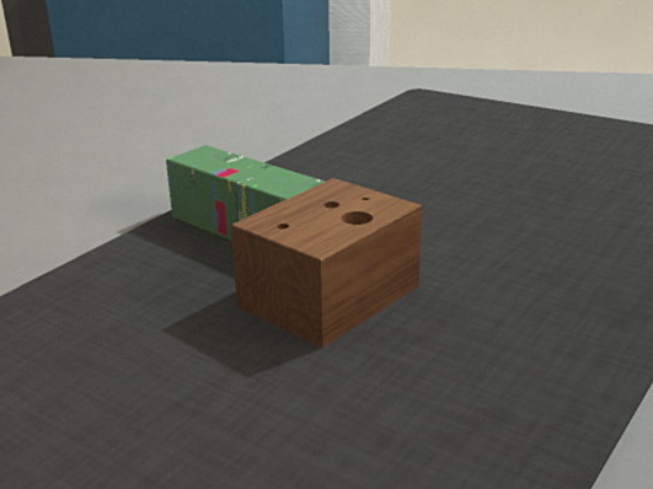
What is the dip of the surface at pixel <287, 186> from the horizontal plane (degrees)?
0
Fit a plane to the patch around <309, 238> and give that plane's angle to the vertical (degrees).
90
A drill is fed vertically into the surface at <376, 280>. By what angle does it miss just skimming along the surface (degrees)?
0
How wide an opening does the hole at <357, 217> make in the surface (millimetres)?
16
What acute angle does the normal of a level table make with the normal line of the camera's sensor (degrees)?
63
